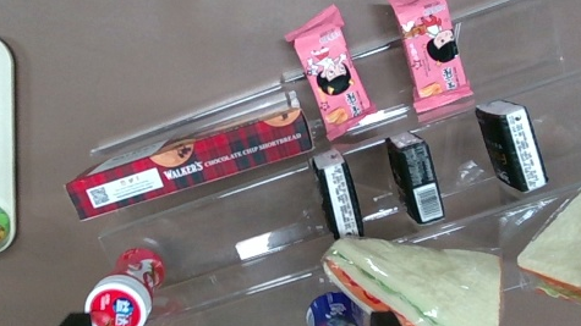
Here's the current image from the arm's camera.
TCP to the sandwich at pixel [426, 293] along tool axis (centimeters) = 18.9
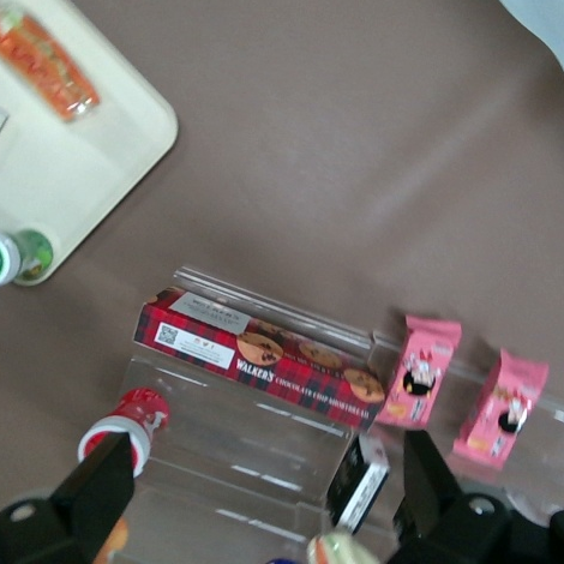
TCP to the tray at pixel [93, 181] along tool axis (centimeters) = 37.1
